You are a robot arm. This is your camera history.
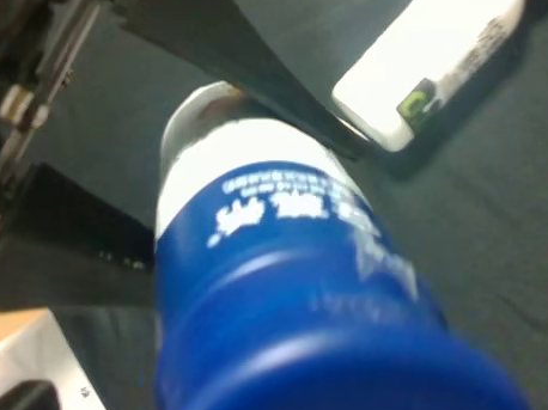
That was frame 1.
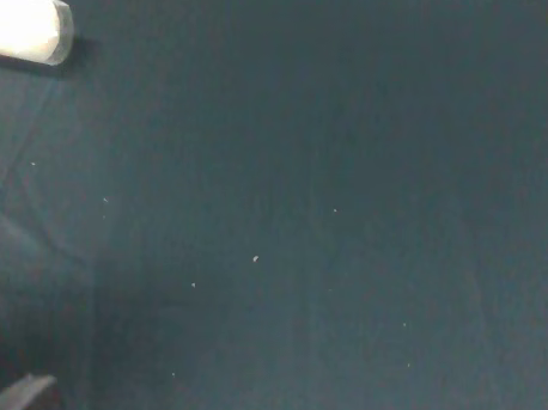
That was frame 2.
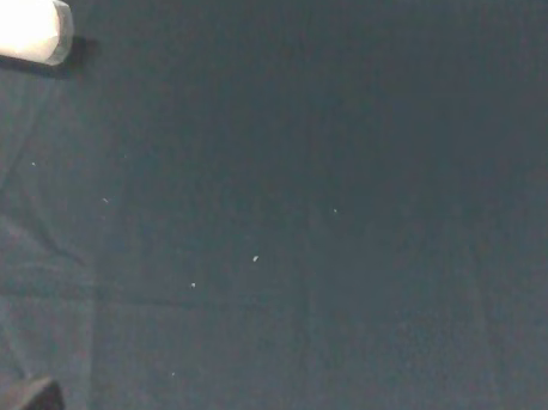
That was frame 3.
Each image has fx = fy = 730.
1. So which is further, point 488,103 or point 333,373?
Point 488,103
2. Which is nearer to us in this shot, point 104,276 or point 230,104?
Point 104,276
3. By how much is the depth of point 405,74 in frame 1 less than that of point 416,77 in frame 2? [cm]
14.1 cm
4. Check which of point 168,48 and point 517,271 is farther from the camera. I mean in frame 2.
Point 168,48
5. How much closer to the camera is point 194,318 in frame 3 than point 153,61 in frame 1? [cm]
10.2 cm
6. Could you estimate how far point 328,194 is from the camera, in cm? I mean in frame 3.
Around 47.6 cm
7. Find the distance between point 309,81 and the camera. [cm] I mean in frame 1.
Around 47.8 cm
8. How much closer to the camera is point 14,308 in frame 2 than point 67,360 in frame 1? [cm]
7.5 cm
